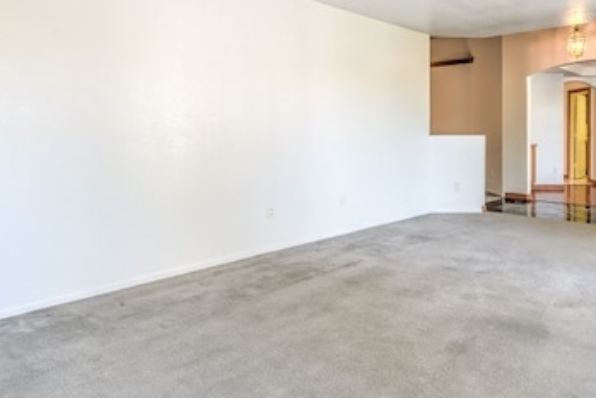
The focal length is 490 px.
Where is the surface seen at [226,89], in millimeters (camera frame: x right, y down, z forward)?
(-634, -1006, 4495)

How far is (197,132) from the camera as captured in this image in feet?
14.2

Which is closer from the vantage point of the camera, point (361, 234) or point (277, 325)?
point (277, 325)

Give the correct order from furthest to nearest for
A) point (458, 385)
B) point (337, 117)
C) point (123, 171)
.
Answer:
1. point (337, 117)
2. point (123, 171)
3. point (458, 385)

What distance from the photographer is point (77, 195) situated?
3732 millimetres

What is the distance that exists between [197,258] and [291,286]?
98cm

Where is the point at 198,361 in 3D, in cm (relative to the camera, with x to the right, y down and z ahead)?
(-48, 81, 273)

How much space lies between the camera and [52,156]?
3.59 metres

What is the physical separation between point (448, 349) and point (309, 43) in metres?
3.58

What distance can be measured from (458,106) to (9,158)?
26.2ft

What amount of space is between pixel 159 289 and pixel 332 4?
338cm

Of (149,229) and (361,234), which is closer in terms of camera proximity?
(149,229)

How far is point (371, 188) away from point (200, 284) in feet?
9.12

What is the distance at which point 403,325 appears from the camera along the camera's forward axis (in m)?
3.05

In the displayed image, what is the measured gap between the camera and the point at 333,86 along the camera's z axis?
550 centimetres

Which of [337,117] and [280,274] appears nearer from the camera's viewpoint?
[280,274]

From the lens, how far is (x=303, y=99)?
17.0ft

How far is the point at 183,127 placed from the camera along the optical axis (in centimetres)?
424

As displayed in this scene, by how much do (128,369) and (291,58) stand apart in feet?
11.0

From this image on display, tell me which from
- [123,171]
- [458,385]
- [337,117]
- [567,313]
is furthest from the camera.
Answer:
[337,117]

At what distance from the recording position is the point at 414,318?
3142 millimetres

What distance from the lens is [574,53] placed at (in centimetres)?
648

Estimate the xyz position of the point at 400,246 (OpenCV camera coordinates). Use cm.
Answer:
(107, 48, 509)
